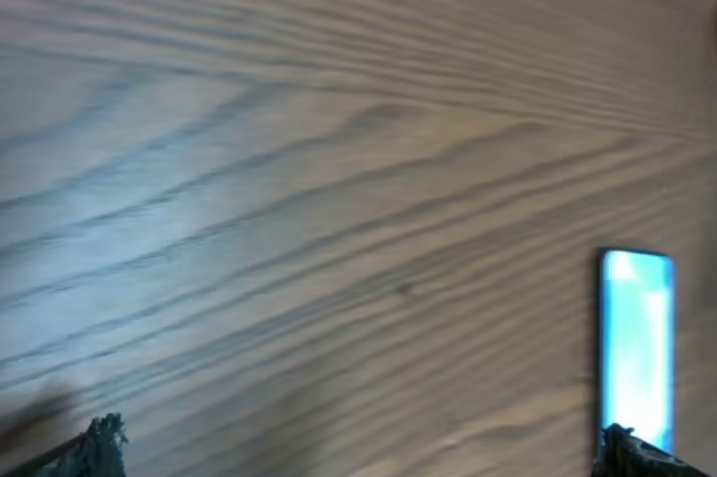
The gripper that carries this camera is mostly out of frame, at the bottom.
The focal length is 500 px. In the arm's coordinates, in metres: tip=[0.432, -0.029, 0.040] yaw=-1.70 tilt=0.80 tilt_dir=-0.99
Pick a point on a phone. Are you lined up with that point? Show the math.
Phone: at (638, 332)
Spot straight below the gripper: (244, 406)
Gap right in the picture ≈ 0.219 m
Gap up in the picture ≈ 0.012 m
Picture right, in the arm's axes = (cos(yaw), sin(yaw)) = (cos(-1.70), sin(-1.70)) = (-0.129, -0.992)
Picture up, in the arm's axes = (-sin(yaw), cos(yaw)) = (0.992, -0.129)
Move = gap right × picture right + gap up × picture up = 0.219 × (-0.129, -0.992) + 0.012 × (0.992, -0.129) = (-0.016, -0.219) m
Target = tip + move = (0.432, -0.029) + (-0.016, -0.219) = (0.416, -0.248) m
Distance to move = √((-0.016)² + (-0.219)²) = 0.220 m
Lined up (within 0.02 m)? 0.220 ≥ 0.02, so no
